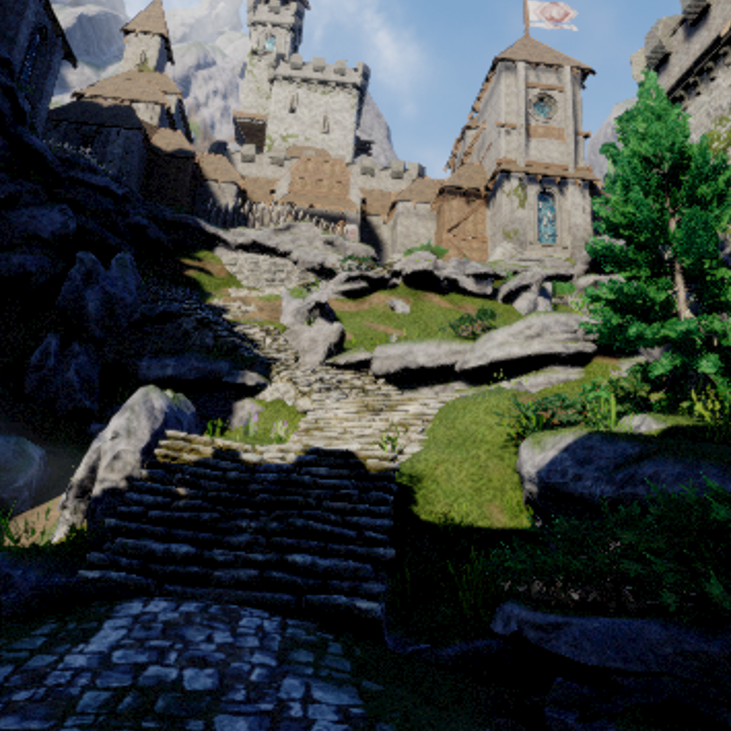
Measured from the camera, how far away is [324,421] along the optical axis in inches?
682

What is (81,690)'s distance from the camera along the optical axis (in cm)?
531

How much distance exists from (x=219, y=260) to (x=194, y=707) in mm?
33192

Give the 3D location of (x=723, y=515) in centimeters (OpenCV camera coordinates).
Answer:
(260, 105, 508)

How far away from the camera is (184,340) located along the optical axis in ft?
75.4

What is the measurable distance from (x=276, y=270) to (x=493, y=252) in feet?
47.8

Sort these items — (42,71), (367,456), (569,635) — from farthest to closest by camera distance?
(42,71) → (367,456) → (569,635)

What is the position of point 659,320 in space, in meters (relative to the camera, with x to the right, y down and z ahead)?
(5.92, -0.98, 13.42)

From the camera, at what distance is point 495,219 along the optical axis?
143 ft

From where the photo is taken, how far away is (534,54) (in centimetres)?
4557

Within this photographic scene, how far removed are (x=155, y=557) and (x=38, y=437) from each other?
13.7 meters

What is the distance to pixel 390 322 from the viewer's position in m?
28.4

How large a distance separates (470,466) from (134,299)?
17.1 meters

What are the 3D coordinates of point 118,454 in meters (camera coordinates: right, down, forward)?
(-3.87, 1.32, 10.55)

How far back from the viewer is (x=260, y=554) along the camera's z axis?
8782 millimetres

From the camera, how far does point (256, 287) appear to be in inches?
1430

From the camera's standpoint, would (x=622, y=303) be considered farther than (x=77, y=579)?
Yes

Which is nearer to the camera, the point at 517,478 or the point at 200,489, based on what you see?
the point at 200,489

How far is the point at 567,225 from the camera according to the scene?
139ft

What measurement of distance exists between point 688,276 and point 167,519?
11515 millimetres

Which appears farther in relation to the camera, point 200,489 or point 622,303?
point 622,303

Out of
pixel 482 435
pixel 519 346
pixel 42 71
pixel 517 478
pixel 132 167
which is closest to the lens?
pixel 517 478

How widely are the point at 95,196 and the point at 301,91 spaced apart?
154ft
